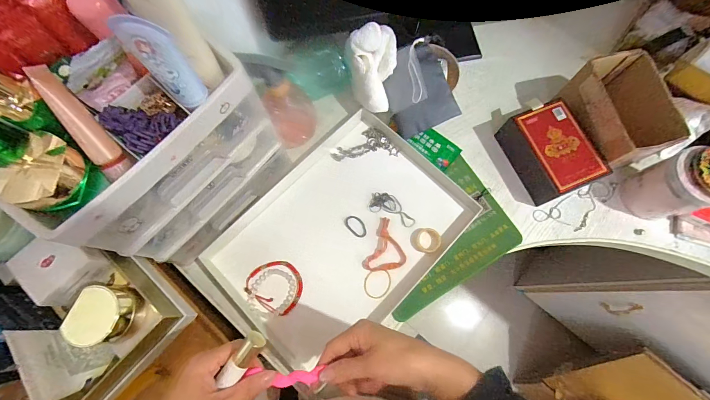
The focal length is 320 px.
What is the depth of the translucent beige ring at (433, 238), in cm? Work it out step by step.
Edges: (428, 228), (428, 253)
Physical size ~ 3.8 cm
Apparent size = 253 - 228 = 25 px
Distance from the camera = focal length * physical size / apparent size = 320 * 3.8 / 25 = 48.6 cm
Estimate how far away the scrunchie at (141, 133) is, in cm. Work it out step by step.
Edges: (97, 114), (181, 122)
Physical size ~ 7.8 cm
Apparent size = sqrt((181 - 97)**2 + (122 - 114)**2) = 84 px
Distance from the camera = focal length * physical size / apparent size = 320 * 7.8 / 84 = 29.7 cm
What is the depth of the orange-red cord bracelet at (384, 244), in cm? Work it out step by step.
Edges: (385, 217), (385, 271)
Physical size ~ 8.2 cm
Apparent size = 271 - 217 = 54 px
Distance from the camera = focal length * physical size / apparent size = 320 * 8.2 / 54 = 48.6 cm
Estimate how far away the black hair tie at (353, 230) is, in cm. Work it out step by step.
Edges: (346, 217), (365, 236)
Physical size ~ 4.2 cm
Apparent size = sqrt((365 - 346)**2 + (236 - 217)**2) = 27 px
Distance from the camera = focal length * physical size / apparent size = 320 * 4.2 / 27 = 49.8 cm
